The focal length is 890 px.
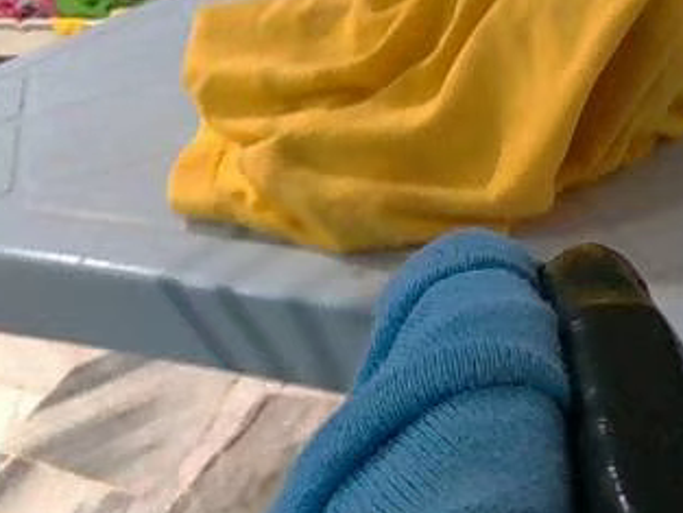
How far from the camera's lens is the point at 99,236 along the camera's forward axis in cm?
35.6

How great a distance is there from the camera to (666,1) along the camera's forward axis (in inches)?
11.91

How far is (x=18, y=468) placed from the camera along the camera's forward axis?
1.390 metres

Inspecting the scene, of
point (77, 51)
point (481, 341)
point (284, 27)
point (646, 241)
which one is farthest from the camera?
point (77, 51)

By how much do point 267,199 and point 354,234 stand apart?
0.038 m

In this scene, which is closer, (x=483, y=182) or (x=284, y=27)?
(x=483, y=182)

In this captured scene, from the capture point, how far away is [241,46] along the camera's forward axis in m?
0.389

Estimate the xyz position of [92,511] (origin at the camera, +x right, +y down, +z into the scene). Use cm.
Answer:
(-34.2, 35.5, 127.9)

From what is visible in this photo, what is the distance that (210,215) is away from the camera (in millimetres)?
350

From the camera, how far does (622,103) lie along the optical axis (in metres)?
0.318

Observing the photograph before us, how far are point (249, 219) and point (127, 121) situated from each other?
0.162 meters

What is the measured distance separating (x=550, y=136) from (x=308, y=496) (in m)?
0.245

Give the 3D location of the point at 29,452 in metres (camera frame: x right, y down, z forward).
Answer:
(-0.470, 0.300, 1.416)

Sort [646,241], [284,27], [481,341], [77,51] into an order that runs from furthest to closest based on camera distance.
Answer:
[77,51] → [284,27] → [646,241] → [481,341]

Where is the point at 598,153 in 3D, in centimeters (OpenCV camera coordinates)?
(9.7, -3.9, 32.5)

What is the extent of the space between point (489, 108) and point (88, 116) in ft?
0.834

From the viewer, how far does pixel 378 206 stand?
0.307 metres

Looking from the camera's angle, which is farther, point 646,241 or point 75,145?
point 75,145

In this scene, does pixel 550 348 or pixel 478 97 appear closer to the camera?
pixel 550 348

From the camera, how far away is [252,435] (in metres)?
1.351

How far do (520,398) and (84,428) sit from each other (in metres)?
1.459

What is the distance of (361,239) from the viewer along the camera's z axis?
0.312 m

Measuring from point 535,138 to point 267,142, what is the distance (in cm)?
9.8
